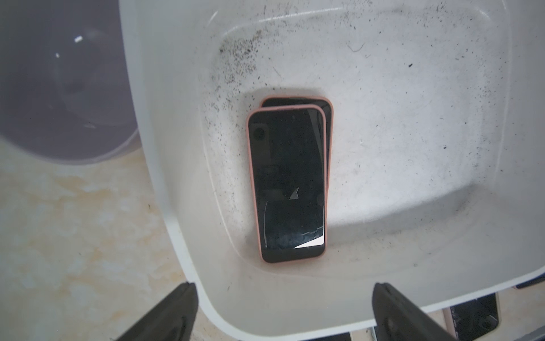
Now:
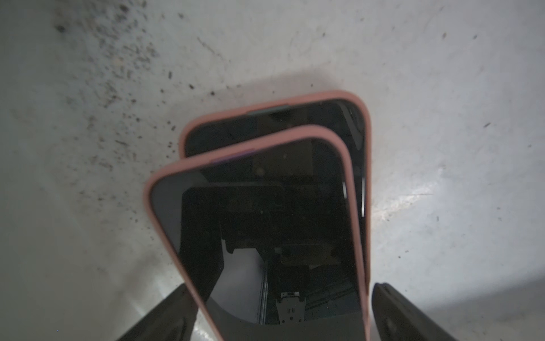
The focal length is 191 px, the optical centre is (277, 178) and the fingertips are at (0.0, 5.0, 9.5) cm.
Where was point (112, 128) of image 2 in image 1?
[226, 93]
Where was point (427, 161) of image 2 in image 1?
[355, 137]
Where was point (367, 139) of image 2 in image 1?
[331, 118]
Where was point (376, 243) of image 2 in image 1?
[332, 174]
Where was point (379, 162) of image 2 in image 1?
[336, 133]
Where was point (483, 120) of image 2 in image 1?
[375, 123]
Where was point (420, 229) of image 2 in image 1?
[352, 170]
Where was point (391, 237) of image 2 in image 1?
[339, 172]
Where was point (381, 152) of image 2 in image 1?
[337, 129]
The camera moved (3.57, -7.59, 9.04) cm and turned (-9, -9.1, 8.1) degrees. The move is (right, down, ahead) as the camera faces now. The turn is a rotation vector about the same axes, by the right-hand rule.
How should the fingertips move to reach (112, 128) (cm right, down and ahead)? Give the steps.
Match in image 1: (226, 93)
Lens distortion: small
With the camera's turn undone = (226, 93) rotated by (9, 9.1, -8.1) degrees = (240, 65)
Parallax in x = 240 - 112 = 128 px
Pixels from centre = 240 - 277 = -37 px
Depth = (focal length × move right - pixels from centre × move ahead) / parallax = (191 × 3.57 - (-37) × 9.04) / 128 = (681.87 - (-334.48)) / 128 = 1016.35 / 128 = 7.9 cm
Right of the camera = (x - centre x) × depth / focal length = (112 - 277) × 7.9 / 191 = -6.8 cm
Down from the camera = (y - centre y) × depth / focal length = (128 - 178) × 7.9 / 191 = -2.1 cm
Offset = (right, down, depth) - fingertips = (-6.8, -2.1, 7.9) - (0.0, 5.0, 9.5) = (-6.8, -7.1, -1.6) cm
Would the fingertips close on that exact spot? no
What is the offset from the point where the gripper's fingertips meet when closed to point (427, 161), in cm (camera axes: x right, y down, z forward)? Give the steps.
Match in image 1: (355, 137)
Lens distortion: small
With the camera's turn undone = (355, 137) rotated by (9, 9.1, -8.1) degrees = (389, 85)
Parallax in y = 85 - 161 = -76 px
Pixels from centre = 85 - 178 = -93 px
Depth = (focal length × move down - pixels from centre × move ahead) / parallax = (191 × (-7.59) - (-93) × 9.04) / (-76) = (-1449.69 - (-840.72)) / (-76) = -608.97 / (-76) = 8.0 cm
Right of the camera = (x - centre x) × depth / focal length = (427 - 277) × 8.0 / 191 = 6.3 cm
Down from the camera = (y - centre y) × depth / focal length = (161 - 178) × 8.0 / 191 = -0.7 cm
Offset = (right, down, depth) - fingertips = (6.3, -0.7, 8.0) - (0.0, 5.0, 9.5) = (6.3, -5.7, -1.5) cm
Would the fingertips close on that exact spot? no
